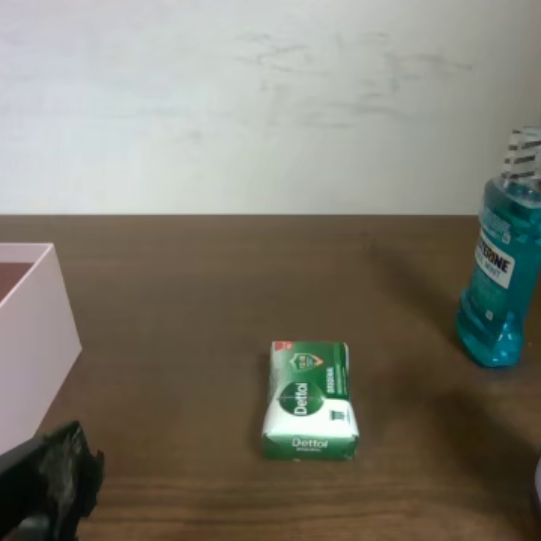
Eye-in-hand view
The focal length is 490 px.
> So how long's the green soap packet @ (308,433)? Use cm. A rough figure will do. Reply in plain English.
The longest side of the green soap packet @ (308,433) is approximately 8 centimeters.
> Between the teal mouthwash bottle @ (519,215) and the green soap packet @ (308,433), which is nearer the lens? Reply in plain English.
Of the green soap packet @ (308,433) and the teal mouthwash bottle @ (519,215), the lower depth value goes to the green soap packet.
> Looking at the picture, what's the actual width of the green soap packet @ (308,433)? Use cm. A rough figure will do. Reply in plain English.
Side to side, the width of the green soap packet @ (308,433) is about 5 centimeters.
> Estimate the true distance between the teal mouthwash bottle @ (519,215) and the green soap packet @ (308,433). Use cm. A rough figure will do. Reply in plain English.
Measured in 3D, the distance from the teal mouthwash bottle @ (519,215) to the green soap packet @ (308,433) is 20 centimeters.
